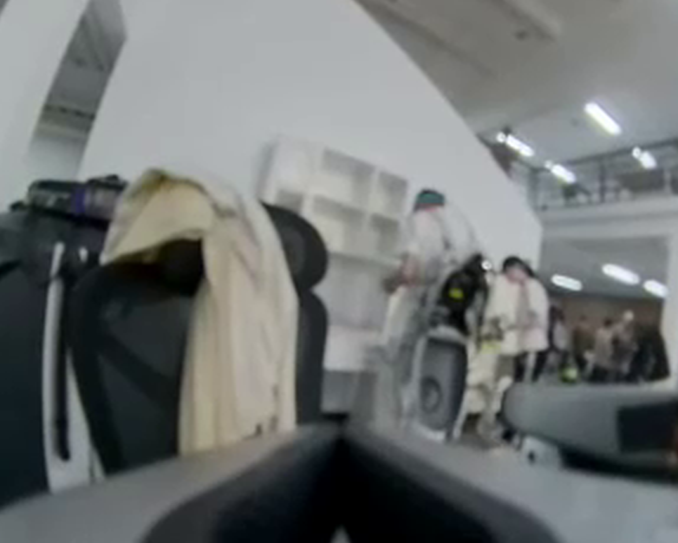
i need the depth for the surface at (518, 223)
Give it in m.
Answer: The depth is 3.08 meters.
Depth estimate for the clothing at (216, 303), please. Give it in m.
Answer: 0.43 meters.
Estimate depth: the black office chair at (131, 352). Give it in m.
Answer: It's about 0.37 meters away.
